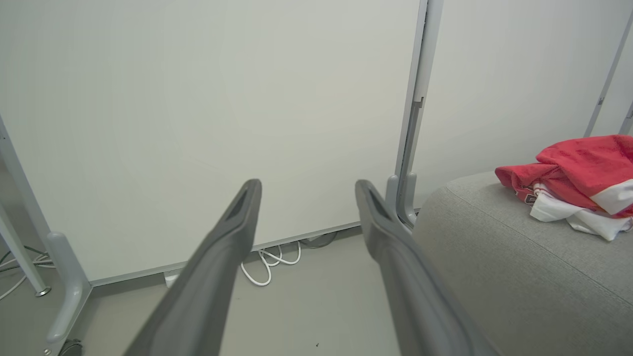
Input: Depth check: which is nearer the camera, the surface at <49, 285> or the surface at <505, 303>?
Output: The surface at <505, 303>.
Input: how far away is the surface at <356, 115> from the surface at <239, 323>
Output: About 641 millimeters.
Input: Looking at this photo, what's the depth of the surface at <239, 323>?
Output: About 624 millimeters.
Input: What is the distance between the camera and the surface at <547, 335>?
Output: About 356 millimeters.
